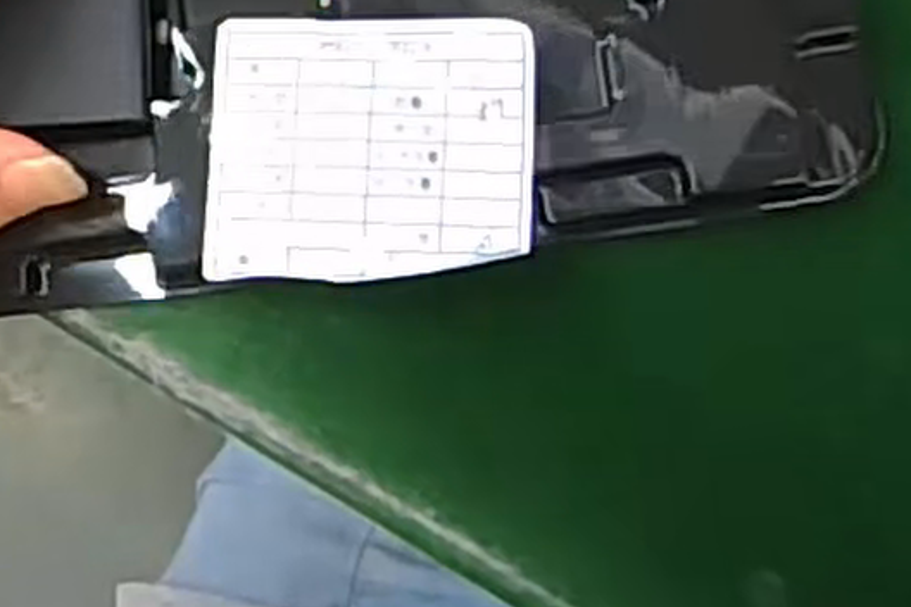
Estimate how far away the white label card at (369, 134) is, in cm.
24.0
